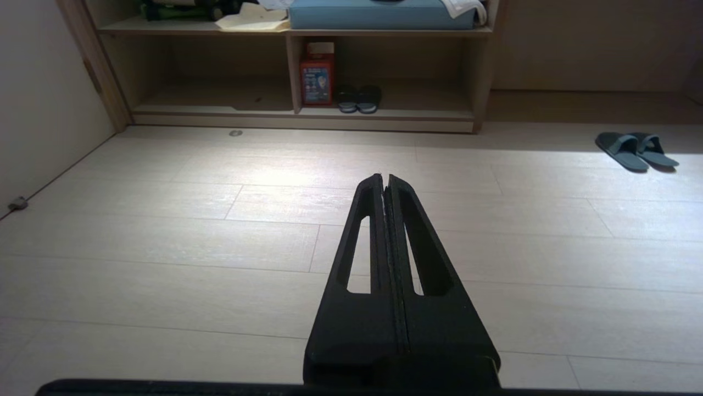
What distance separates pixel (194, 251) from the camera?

106.2 centimetres

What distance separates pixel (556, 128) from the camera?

163.4 centimetres

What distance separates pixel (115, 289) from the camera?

95.8 centimetres

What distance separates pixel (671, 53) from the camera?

181.0 centimetres

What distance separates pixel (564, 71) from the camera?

191.0 centimetres

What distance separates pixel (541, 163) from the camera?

141.0 centimetres

